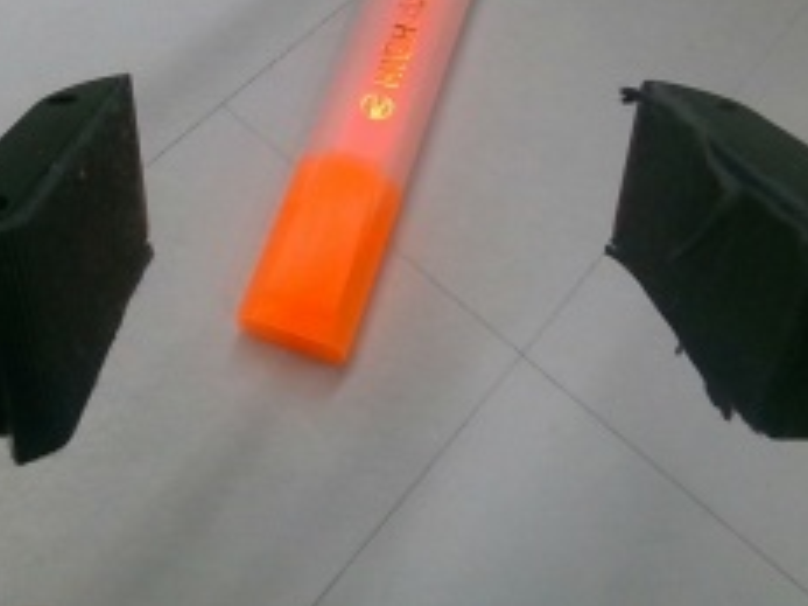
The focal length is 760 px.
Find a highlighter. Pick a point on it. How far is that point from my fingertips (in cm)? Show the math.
Where the fingertips would meet: pixel (366, 170), depth ≈ 10.8 cm
Highlighter: pixel (372, 152), depth ≈ 16.7 cm
Ahead = object depth - fingertip depth = 16.7 - 10.8 = 5.9 cm
Right of the fingertips ≈ 0.4 cm
Down from the fingertips ≈ -0.7 cm
Total distance = √(ahead² + right² + down²) = √(5.9² + 0.4² + (-0.7)²) = 6.0 cm
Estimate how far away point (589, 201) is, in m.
0.178
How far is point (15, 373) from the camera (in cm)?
8.0
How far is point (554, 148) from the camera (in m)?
0.185
